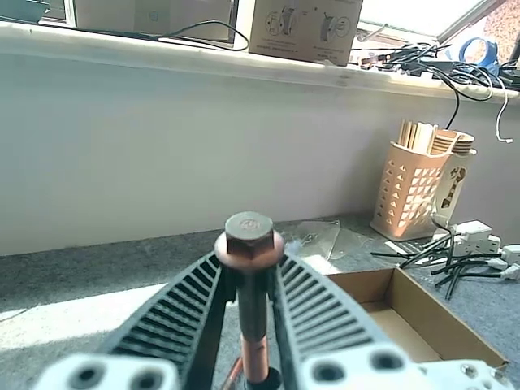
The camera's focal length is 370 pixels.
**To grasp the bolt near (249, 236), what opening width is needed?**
16 millimeters

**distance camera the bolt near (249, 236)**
122 millimeters

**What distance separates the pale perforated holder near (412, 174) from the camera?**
596 millimeters

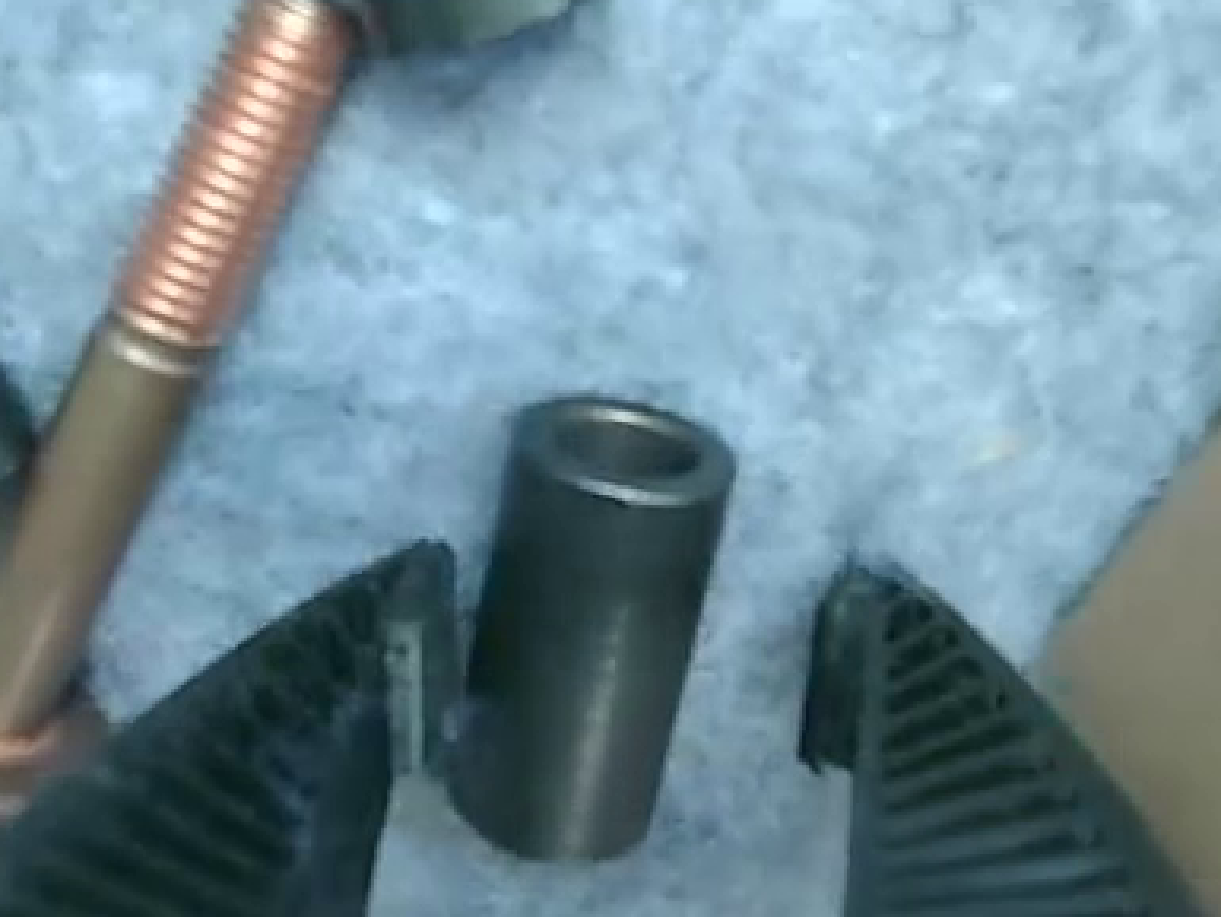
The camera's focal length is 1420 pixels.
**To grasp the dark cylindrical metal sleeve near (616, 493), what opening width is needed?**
17 millimeters

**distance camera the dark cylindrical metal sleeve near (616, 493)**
104 millimeters

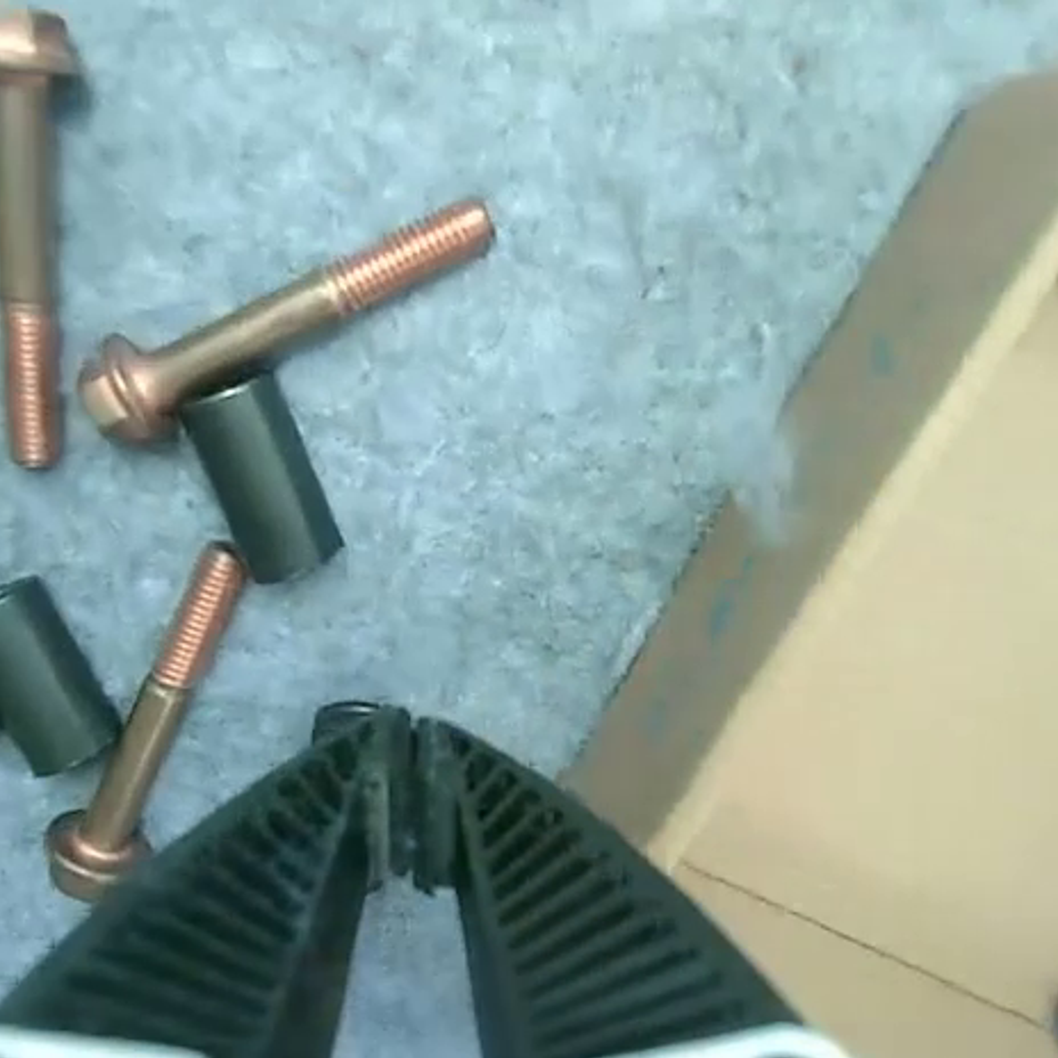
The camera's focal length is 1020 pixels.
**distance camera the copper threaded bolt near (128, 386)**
172 millimeters

